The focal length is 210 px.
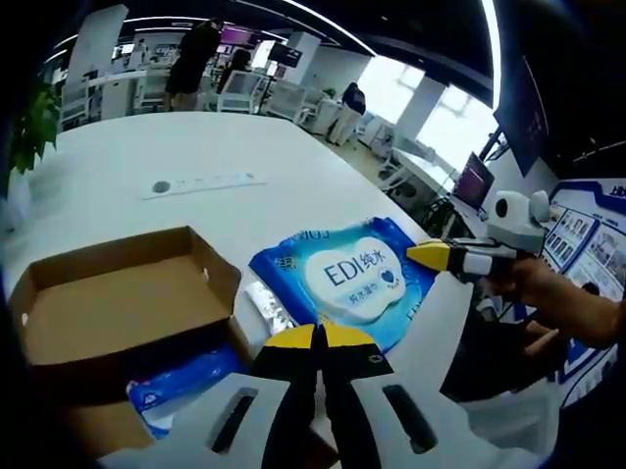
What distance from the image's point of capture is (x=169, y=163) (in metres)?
0.39

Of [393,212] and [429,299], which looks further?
[393,212]

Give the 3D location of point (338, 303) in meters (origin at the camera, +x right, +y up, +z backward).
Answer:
(0.018, -0.050, -0.144)

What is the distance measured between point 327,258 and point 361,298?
4.3 cm

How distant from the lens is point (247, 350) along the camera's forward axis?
13.5cm

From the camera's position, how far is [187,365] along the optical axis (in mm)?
132

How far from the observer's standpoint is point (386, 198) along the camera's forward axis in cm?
70.5

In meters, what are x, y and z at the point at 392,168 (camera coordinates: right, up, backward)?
(0.886, 0.738, -2.108)

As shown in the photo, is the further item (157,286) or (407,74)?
(407,74)

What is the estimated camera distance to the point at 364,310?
0.15 m

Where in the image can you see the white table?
(145, 145)

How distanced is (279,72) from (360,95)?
5.277 feet

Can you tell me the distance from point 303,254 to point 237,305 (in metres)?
0.15

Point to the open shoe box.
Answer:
(118, 293)

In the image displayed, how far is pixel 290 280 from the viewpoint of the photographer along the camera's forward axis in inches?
5.69

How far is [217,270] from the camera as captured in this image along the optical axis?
179mm

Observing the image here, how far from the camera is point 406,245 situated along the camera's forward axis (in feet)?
0.70

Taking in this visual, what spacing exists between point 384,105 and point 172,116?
16.977 feet

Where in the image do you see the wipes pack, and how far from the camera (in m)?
(346,279), 0.163 m

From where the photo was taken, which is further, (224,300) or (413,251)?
(413,251)
